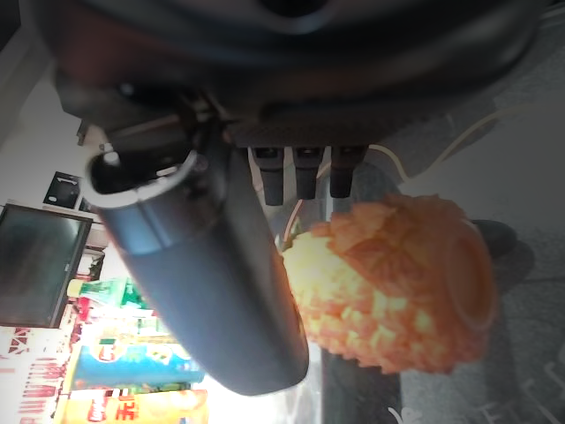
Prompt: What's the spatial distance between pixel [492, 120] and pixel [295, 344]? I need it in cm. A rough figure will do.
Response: 20 centimeters

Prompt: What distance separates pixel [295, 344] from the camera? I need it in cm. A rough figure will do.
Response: 9 centimeters

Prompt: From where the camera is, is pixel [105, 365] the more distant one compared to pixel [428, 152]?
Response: Yep

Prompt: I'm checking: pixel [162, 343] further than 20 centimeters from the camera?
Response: Yep

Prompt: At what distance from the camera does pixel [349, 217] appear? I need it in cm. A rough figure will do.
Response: 16 centimeters

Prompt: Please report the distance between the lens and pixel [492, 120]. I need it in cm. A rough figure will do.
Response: 18 centimeters

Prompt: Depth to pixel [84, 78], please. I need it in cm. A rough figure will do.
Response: 4 centimeters

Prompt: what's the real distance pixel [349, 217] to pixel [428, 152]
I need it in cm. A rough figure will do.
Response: 12 centimeters

